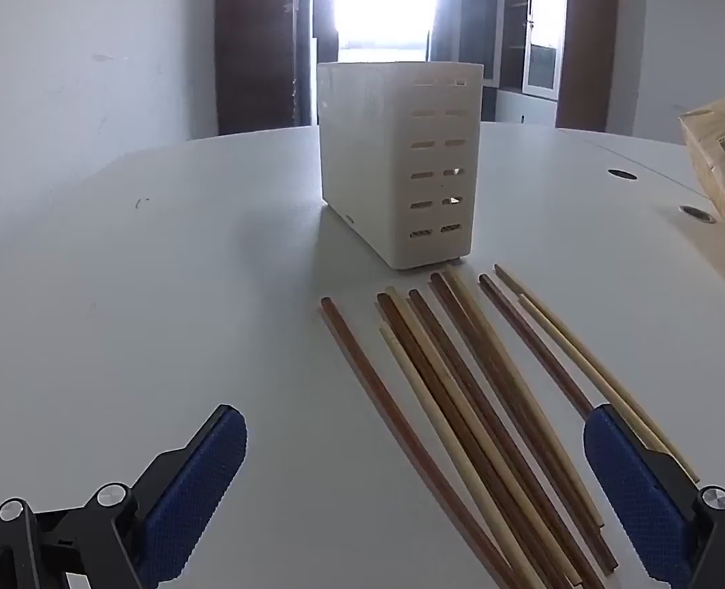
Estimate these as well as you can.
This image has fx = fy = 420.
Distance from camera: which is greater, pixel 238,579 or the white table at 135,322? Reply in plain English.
As for pixel 238,579 and the white table at 135,322, the farther away is the white table at 135,322.

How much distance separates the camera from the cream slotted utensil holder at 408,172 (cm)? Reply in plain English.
Looking through the camera, the cream slotted utensil holder at 408,172 is about 26.7 centimeters away.

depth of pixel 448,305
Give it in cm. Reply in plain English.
The depth of pixel 448,305 is 29.0 centimeters.

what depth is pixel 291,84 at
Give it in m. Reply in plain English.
The distance between the lens and pixel 291,84 is 1.962 meters.

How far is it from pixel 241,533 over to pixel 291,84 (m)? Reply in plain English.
The distance from pixel 241,533 to pixel 291,84 is 2.186 meters.

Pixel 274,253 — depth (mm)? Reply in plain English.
The estimated depth of pixel 274,253 from the camera is 367 millimeters.

